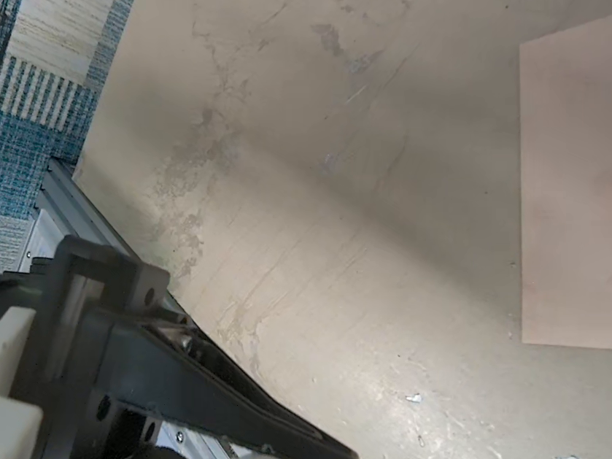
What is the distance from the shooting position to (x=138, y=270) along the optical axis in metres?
0.157

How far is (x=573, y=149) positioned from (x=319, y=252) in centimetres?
16.5

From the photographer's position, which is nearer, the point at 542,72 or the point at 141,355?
the point at 141,355

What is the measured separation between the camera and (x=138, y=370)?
0.133m

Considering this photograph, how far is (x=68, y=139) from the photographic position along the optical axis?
684mm

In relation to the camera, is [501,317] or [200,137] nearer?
[501,317]

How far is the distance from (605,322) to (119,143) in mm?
494

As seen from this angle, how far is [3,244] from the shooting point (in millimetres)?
682

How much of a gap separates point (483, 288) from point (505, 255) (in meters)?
0.021

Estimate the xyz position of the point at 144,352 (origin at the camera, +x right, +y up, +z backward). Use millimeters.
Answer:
(-47, -33, -134)

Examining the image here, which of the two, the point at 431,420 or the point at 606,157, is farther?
the point at 431,420

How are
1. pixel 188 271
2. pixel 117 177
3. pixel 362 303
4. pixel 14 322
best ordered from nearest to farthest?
1. pixel 14 322
2. pixel 362 303
3. pixel 188 271
4. pixel 117 177

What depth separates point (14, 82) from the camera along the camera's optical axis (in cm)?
59.9

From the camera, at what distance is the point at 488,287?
1.021 ft

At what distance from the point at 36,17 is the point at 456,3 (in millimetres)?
511

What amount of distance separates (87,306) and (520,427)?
9.68 inches

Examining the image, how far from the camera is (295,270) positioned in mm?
391

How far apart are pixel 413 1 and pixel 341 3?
6.1 centimetres

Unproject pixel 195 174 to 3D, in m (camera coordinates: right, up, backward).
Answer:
(-0.113, 0.050, -0.479)

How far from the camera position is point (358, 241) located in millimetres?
364

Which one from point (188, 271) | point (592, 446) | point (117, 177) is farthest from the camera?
point (117, 177)

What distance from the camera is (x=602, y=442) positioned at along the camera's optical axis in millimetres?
271

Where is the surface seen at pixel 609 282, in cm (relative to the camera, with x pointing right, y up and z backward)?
(14.6, -2.6, -27.9)
